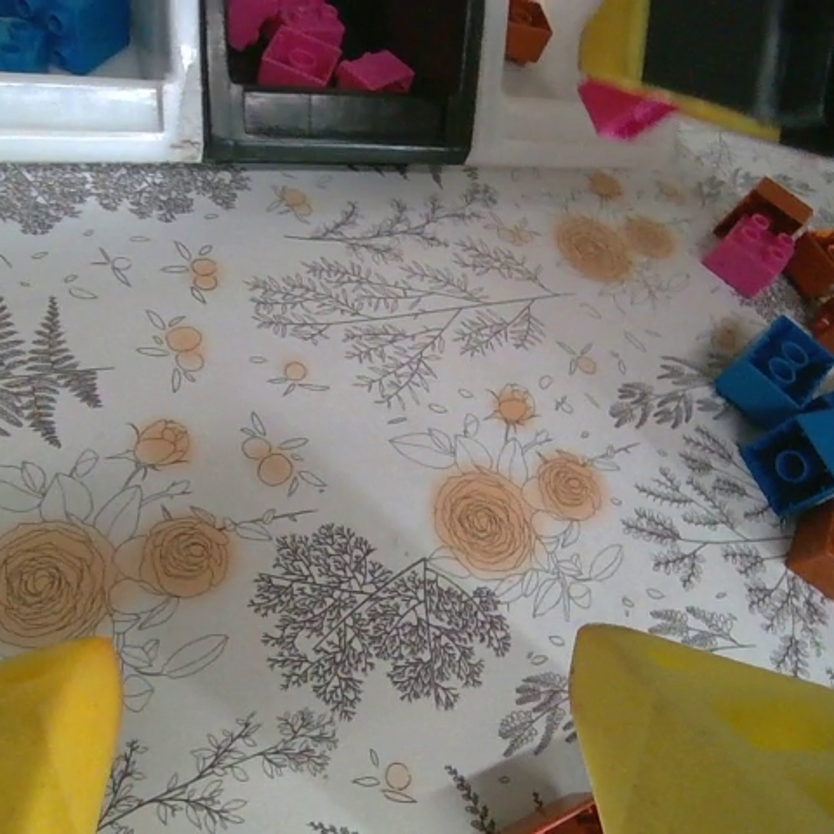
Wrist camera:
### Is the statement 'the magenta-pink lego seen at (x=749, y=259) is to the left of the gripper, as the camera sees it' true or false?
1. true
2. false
2

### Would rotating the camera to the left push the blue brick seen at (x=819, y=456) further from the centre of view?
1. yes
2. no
1

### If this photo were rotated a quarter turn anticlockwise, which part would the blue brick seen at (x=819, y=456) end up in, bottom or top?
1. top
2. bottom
1

